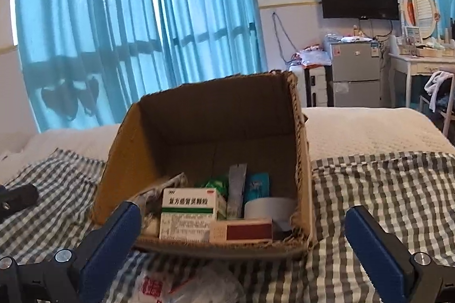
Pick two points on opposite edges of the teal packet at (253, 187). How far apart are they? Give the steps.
Real span ~ 3.8 cm
Edges: (245, 188), (269, 186)
Apparent span = sqrt((269 - 245)**2 + (188 - 186)**2) = 24 px
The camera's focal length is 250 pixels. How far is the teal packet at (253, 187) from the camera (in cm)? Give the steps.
Distance = focal length * real span / apparent span = 250 * 3.8 / 24 = 39.6 cm
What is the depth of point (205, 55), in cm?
221.9
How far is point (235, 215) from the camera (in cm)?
32.3
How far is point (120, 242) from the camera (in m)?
0.078
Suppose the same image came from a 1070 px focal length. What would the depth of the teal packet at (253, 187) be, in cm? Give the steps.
Distance = focal length * real span / apparent span = 1070 * 3.8 / 24 = 169.4 cm
